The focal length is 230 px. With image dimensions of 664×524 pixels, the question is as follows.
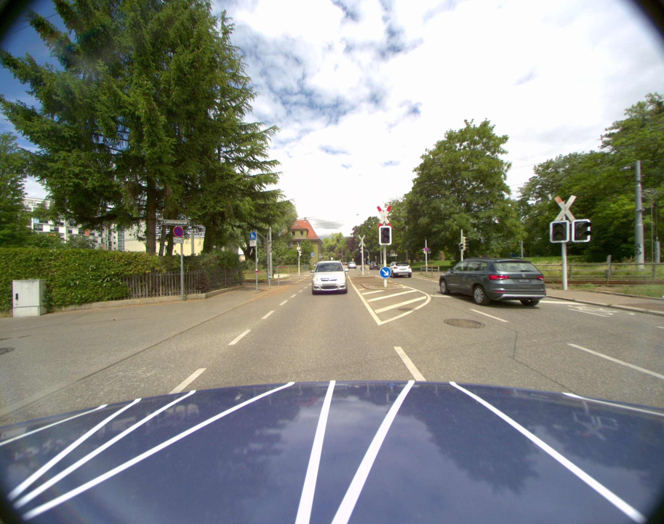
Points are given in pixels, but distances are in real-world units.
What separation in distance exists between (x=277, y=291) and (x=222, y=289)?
3117 mm

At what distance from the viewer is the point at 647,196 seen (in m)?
20.0

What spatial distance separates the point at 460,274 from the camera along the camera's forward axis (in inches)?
355

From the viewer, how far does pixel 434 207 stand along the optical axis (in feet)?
87.6

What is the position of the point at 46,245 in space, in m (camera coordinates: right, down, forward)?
(-71.46, -4.74, 58.01)

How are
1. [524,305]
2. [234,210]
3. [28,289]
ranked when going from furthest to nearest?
[234,210] → [28,289] → [524,305]

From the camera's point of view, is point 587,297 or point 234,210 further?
point 234,210

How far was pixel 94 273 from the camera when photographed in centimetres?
822

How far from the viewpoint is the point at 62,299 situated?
796cm

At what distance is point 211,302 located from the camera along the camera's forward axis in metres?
9.70

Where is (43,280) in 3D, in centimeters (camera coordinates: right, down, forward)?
(-964, 54, 776)

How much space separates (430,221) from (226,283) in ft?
87.0

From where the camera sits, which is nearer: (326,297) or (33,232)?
(326,297)

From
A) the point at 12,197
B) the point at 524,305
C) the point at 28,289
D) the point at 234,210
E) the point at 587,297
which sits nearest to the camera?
the point at 524,305

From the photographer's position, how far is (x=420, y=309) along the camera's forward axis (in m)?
7.65

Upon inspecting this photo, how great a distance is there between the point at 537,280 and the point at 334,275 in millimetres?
7129

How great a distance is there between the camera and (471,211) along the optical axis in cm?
2869

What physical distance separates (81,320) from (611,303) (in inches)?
689

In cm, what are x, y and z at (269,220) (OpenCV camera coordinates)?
(-461, -319, 1674)

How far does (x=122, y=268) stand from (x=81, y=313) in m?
1.95

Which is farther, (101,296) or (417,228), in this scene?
(417,228)

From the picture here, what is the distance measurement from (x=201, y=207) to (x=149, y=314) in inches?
191

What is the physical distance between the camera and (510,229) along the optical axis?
25731 mm
